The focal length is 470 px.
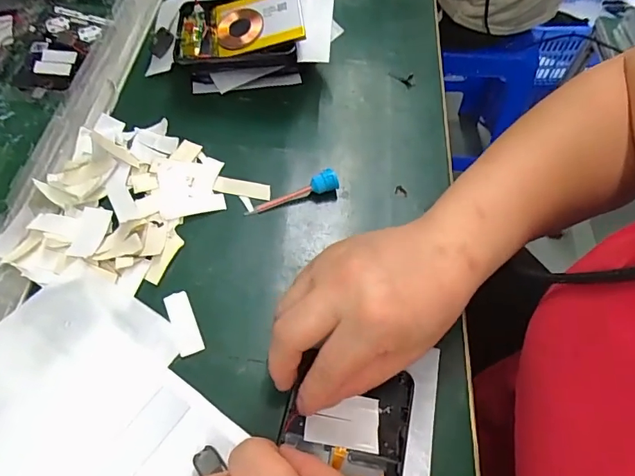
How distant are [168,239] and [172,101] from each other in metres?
0.14

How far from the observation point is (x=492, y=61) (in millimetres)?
1007

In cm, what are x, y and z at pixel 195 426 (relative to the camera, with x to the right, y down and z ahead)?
(-7.3, 11.2, 27.7)

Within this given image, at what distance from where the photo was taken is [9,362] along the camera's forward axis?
278mm

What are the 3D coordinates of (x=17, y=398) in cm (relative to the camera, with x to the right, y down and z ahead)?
(-17.5, 9.3, 27.2)

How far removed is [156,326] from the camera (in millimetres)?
303

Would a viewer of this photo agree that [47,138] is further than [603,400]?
Yes

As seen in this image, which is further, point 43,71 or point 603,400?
point 43,71

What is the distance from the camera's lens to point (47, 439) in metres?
0.27

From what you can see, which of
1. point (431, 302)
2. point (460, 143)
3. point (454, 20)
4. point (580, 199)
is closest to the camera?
point (431, 302)

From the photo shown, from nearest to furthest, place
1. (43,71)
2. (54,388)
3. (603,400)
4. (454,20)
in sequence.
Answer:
(603,400), (54,388), (43,71), (454,20)

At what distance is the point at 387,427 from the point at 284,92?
307 millimetres

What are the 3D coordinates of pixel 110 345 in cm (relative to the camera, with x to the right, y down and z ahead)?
(-13.2, 6.9, 29.7)

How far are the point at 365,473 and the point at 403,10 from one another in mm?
482

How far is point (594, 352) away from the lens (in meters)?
0.21

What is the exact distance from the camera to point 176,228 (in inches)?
13.67

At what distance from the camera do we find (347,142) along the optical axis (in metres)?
0.41

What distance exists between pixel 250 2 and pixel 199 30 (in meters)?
0.05

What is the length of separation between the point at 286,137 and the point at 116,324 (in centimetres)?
20.6

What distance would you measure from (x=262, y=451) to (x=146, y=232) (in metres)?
0.19

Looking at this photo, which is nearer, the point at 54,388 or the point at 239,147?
the point at 54,388

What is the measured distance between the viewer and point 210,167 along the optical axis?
380mm

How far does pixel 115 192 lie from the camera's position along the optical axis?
1.185 feet
